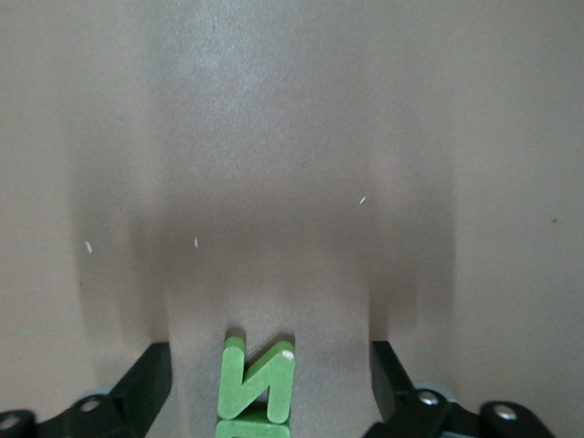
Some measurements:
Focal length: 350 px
**does the spot at pixel [358, 186] exceed 9.2 cm in distance from the camera**
Yes

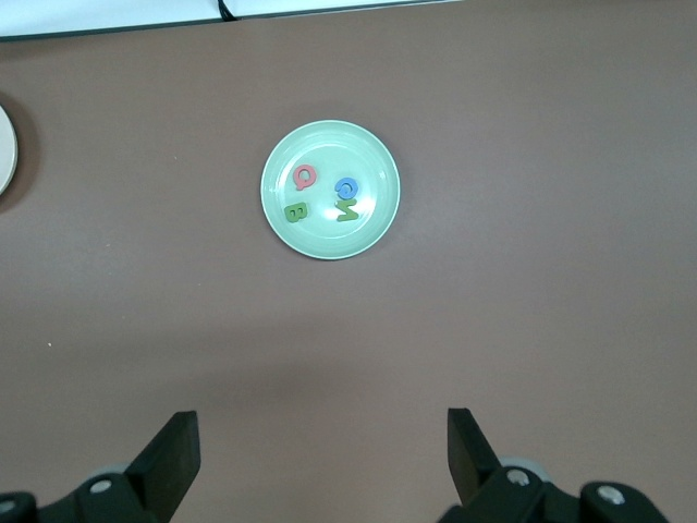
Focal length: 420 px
**does the spot at pixel [285, 21] exceed 40 cm in distance from the camera**
Yes

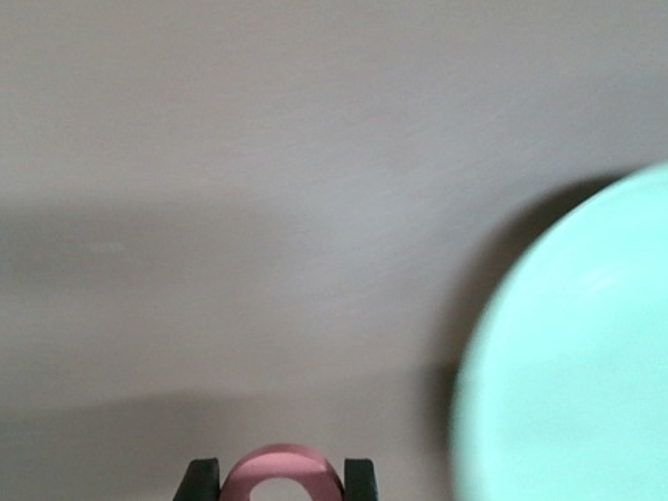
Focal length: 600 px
**does the spot at pixel [187, 78] exceed 40 cm in distance from the camera**
No

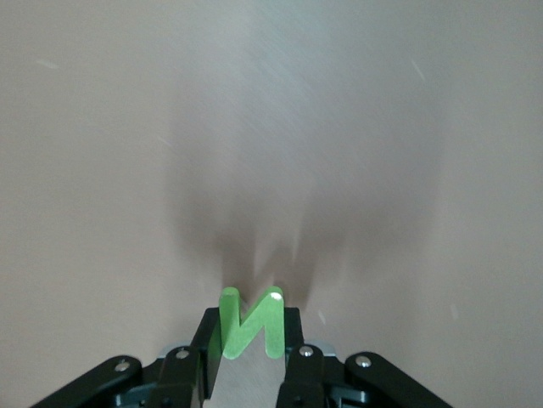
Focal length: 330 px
**does the spot at pixel [336, 178] exceed 11 cm in distance from the camera**
Yes

